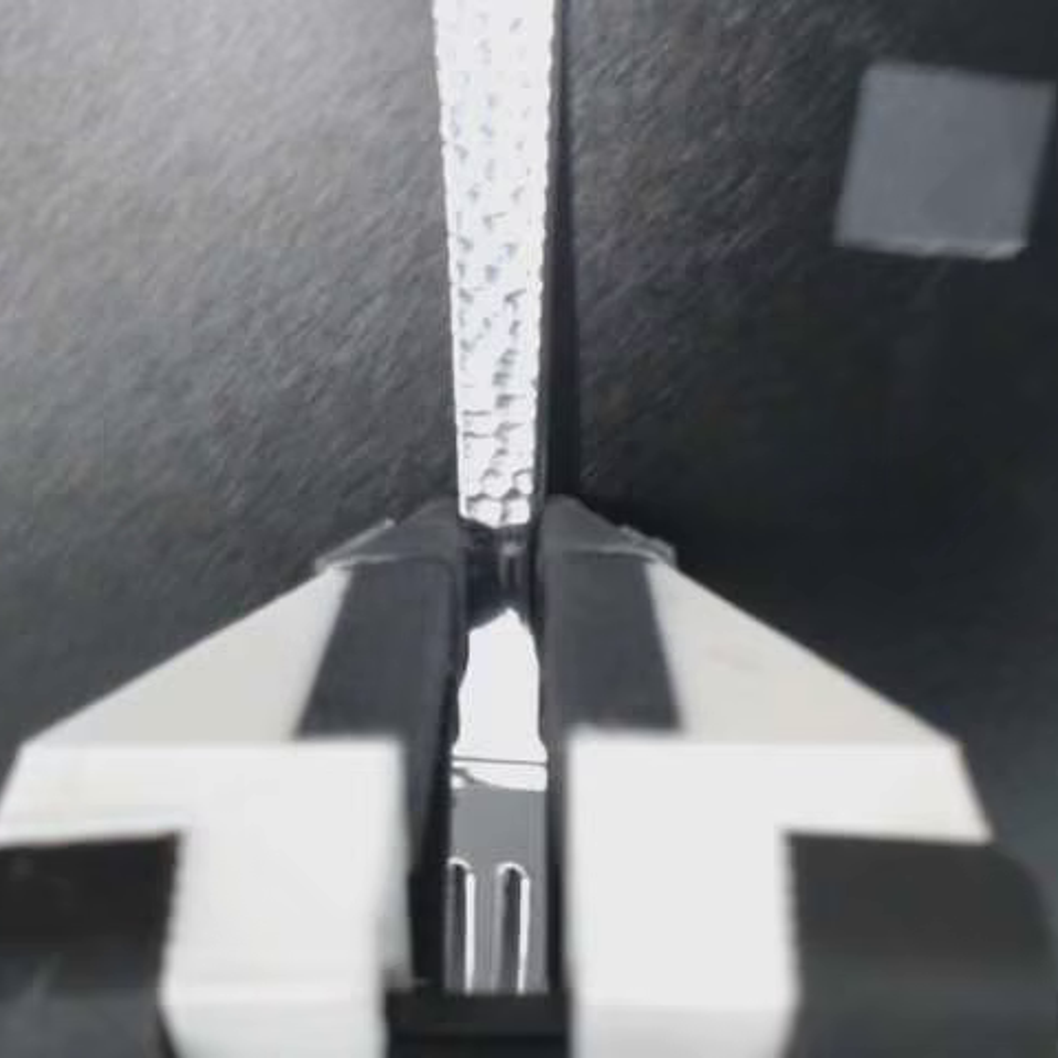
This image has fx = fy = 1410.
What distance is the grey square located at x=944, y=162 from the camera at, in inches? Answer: Around 5.1 in.
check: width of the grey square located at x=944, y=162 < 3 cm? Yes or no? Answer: yes
